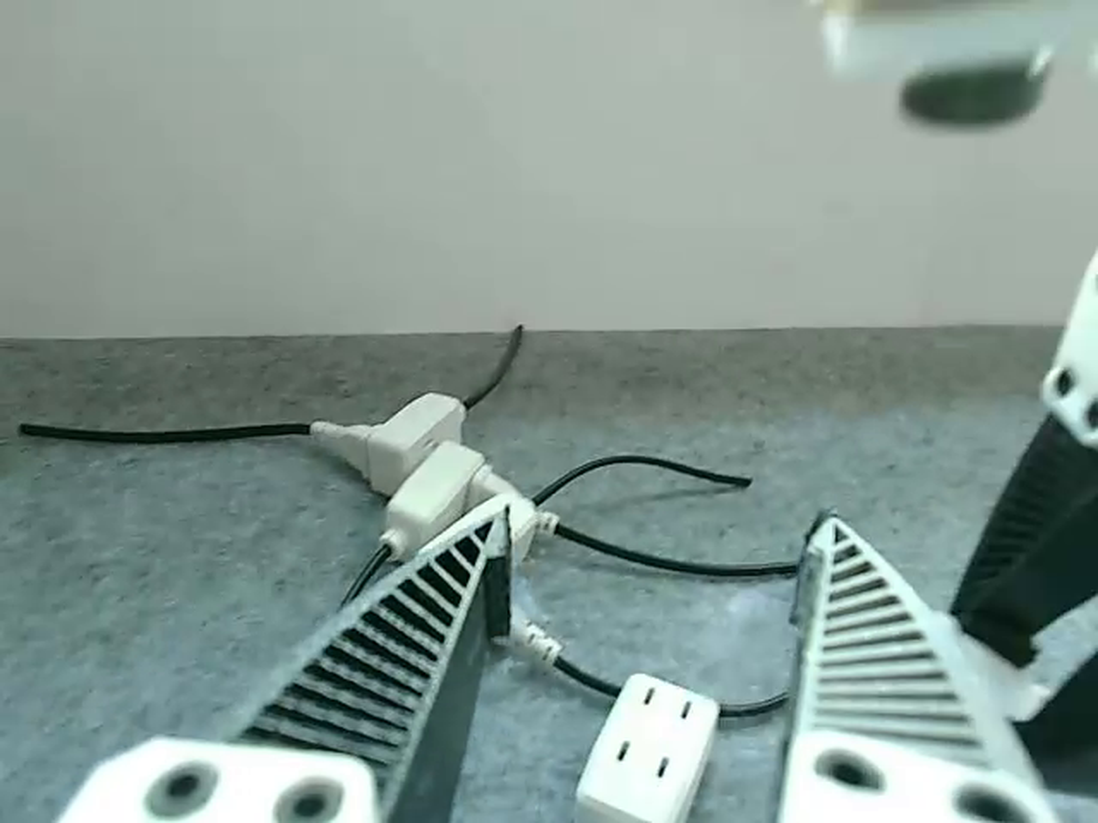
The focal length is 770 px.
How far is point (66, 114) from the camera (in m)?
0.376
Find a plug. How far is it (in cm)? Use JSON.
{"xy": [649, 755], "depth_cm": 22.1}
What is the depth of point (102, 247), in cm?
41.0
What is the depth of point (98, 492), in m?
0.323
